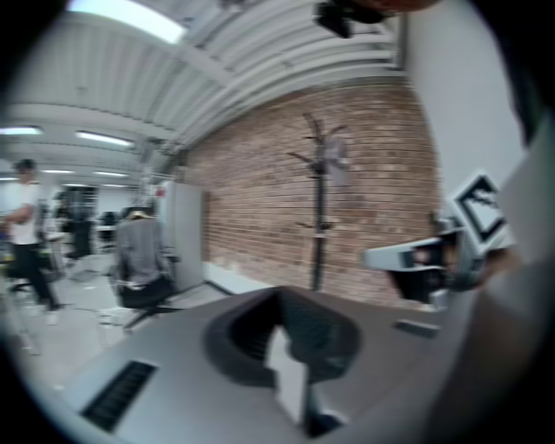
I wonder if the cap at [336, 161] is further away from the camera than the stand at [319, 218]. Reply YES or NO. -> NO
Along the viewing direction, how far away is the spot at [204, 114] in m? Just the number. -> 1.50
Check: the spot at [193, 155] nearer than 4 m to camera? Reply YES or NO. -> YES
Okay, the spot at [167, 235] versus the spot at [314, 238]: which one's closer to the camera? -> spot at [314, 238]
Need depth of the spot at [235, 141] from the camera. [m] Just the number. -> 1.61
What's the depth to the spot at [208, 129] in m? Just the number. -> 1.87
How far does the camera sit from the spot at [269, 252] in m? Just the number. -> 1.37
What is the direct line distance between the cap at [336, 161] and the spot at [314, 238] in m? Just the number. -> 0.74
